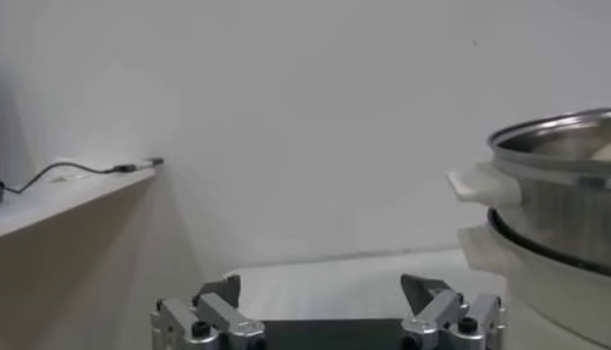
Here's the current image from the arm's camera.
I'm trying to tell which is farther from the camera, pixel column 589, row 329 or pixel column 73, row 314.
pixel column 73, row 314
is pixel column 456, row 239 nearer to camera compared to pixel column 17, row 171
yep
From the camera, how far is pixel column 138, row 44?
712mm
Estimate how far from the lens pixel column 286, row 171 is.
719mm
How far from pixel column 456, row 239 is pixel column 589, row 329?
429mm
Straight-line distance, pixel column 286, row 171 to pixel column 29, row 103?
531mm
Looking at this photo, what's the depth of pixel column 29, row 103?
781mm
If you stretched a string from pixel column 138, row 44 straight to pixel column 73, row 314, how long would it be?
618mm
